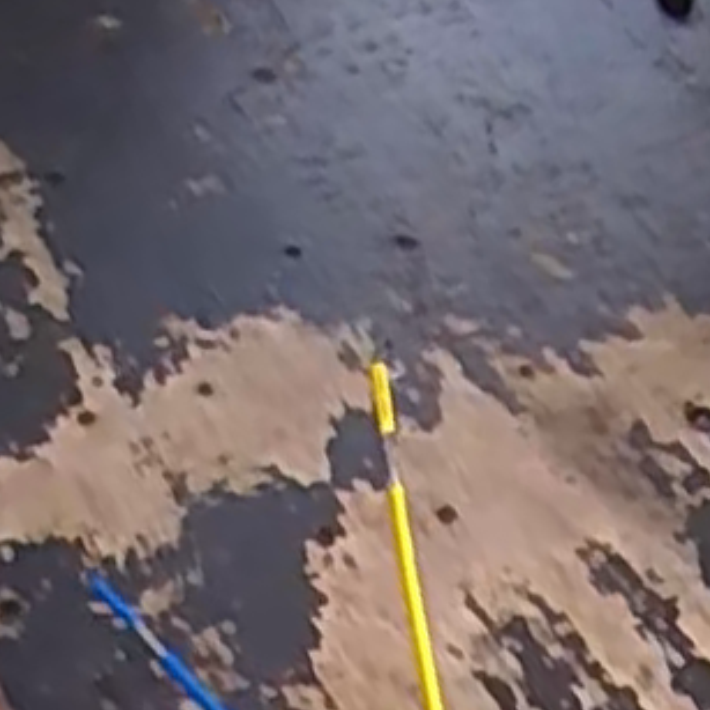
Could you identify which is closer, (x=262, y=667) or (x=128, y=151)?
(x=262, y=667)

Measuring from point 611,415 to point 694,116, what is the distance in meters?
0.106

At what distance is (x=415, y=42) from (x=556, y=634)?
0.190m

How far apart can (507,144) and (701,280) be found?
6.7 centimetres

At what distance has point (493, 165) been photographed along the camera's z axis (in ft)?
1.362

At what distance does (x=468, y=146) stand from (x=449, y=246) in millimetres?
35

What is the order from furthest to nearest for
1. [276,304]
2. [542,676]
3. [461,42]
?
[461,42], [276,304], [542,676]

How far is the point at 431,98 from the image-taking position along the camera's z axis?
43.4 cm

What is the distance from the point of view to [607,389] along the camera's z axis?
371 millimetres

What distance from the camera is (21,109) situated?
438mm

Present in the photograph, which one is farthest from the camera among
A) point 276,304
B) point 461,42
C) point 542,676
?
point 461,42

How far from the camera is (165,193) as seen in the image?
0.415 m

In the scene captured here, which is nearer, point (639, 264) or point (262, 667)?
point (262, 667)

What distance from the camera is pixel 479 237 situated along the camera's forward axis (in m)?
0.401

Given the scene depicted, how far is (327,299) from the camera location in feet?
1.284

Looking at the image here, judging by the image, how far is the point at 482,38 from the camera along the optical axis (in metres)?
0.448

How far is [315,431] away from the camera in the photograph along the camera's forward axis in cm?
36.8

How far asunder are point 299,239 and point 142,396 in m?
0.060

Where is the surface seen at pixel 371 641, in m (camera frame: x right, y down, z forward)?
(0.004, 0.062, 0.338)

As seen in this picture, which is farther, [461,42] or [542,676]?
[461,42]

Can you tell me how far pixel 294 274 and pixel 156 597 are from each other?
9.5 centimetres

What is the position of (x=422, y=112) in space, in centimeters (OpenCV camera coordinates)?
(1.9, -6.8, 43.2)

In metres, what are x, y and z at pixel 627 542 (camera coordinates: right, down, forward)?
(0.062, 0.042, 0.348)
